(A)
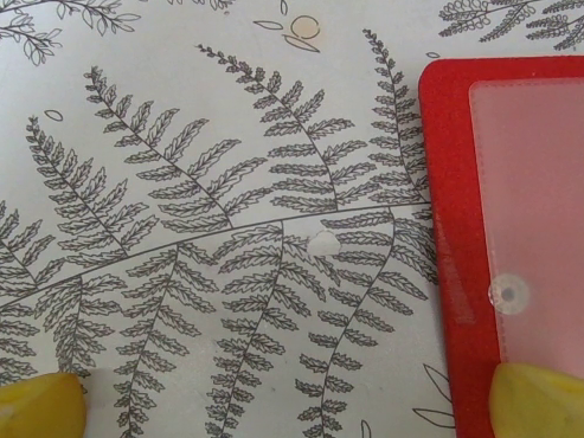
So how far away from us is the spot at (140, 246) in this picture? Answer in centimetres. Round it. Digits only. 11
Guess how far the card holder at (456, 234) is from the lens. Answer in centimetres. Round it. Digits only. 10
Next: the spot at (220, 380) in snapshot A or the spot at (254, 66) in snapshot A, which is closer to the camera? spot at (220, 380) in snapshot A
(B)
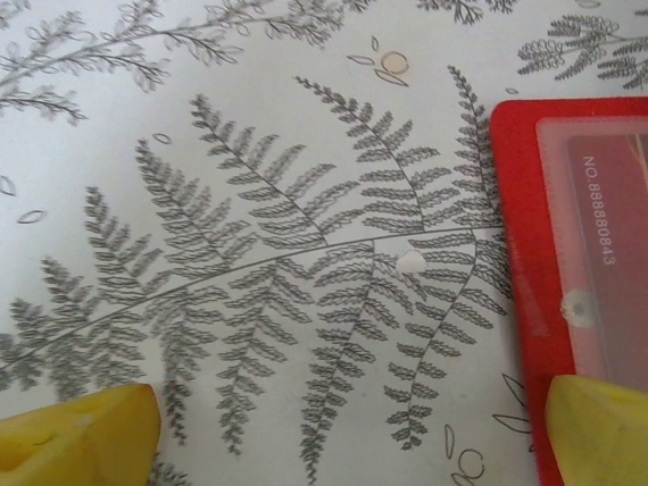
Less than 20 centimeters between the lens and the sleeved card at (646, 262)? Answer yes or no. Yes.
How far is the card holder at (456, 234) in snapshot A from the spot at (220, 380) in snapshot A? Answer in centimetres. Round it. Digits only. 6
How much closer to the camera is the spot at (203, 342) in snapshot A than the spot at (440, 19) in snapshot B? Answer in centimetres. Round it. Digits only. 3
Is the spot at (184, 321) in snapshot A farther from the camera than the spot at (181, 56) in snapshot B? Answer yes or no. No.
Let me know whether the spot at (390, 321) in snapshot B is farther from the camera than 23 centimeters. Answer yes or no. No.
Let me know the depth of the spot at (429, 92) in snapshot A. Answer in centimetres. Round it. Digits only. 11
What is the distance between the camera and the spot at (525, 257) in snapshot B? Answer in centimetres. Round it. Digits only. 10
